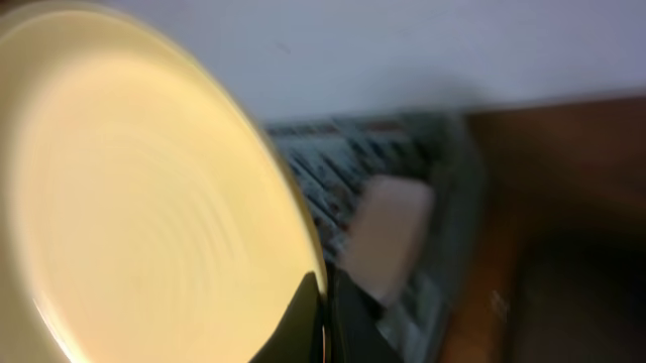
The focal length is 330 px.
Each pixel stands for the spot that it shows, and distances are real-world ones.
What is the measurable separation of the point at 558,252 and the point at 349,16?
12.72 inches

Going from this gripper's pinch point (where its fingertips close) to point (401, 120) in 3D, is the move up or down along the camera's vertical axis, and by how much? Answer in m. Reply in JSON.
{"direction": "up", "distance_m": 0.101}

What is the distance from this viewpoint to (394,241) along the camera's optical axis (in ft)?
0.852

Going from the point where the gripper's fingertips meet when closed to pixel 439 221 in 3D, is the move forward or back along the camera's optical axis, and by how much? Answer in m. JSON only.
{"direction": "forward", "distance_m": 0.187}

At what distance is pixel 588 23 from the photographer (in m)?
0.289

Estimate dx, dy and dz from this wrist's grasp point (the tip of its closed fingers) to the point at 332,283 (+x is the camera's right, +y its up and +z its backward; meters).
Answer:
(0.003, 0.009, 0.012)

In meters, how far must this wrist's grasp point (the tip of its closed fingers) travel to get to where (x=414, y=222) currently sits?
0.181

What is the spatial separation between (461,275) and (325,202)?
205mm

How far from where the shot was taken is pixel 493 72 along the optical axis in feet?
1.203

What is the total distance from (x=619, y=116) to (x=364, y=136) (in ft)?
0.855

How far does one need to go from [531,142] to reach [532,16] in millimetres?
133

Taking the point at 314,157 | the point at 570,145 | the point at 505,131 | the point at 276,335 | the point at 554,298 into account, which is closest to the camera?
the point at 276,335

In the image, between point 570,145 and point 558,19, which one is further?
point 570,145

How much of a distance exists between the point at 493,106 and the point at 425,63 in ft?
0.339

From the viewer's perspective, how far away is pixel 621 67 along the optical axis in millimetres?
309

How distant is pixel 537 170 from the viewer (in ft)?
1.128

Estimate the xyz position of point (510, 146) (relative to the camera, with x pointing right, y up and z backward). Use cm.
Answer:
(22.0, 3.8, -37.6)

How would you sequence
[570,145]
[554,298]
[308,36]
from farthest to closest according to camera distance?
1. [308,36]
2. [570,145]
3. [554,298]

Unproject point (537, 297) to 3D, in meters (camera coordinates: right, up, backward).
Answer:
(0.188, -0.102, -0.280)

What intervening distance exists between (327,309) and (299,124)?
17.17 inches

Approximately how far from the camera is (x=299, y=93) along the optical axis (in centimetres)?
53.6

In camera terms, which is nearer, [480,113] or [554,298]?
[554,298]

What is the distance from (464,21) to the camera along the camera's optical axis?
330 mm

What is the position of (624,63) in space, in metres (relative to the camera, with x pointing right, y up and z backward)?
(0.286, 0.110, -0.306)

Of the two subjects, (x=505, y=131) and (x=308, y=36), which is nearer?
(x=505, y=131)

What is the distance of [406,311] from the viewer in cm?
24.7

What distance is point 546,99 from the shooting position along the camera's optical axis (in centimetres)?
37.0
